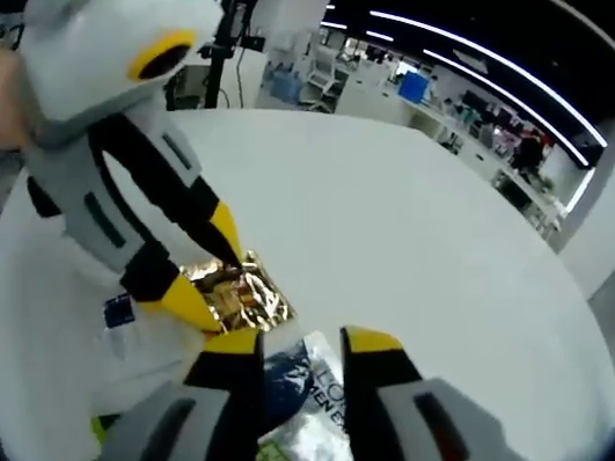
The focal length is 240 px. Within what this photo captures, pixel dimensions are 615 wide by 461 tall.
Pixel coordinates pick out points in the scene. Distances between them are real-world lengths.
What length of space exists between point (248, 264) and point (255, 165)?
150 millimetres

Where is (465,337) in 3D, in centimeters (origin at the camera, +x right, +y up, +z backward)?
(15.1, -10.4, -18.0)

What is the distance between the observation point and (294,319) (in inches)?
6.16

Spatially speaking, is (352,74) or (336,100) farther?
(336,100)

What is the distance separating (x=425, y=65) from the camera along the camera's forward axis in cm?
394.7

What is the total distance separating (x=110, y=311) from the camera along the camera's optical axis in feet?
0.364

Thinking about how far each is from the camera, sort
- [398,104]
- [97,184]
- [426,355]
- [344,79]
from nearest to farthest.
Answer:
[97,184] < [426,355] < [398,104] < [344,79]

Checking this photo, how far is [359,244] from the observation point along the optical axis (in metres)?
0.232

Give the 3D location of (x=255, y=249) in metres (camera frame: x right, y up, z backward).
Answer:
(-0.041, -0.015, -0.190)

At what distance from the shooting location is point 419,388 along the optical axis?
0.177 ft

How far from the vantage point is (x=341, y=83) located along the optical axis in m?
2.694

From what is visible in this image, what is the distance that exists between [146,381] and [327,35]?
5.799m

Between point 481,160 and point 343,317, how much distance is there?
215.0cm

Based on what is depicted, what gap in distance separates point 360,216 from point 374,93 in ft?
8.141

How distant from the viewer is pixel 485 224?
39.7 cm

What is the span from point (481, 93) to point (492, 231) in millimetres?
5372

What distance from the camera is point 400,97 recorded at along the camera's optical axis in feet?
6.699

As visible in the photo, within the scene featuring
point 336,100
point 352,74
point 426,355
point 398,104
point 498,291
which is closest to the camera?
point 426,355

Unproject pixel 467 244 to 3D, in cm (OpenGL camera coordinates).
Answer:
(23.9, -2.4, -30.6)

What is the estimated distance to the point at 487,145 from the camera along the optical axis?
7.901 feet

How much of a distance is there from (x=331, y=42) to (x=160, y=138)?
5638mm

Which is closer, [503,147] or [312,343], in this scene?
[312,343]

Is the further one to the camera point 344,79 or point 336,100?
point 336,100
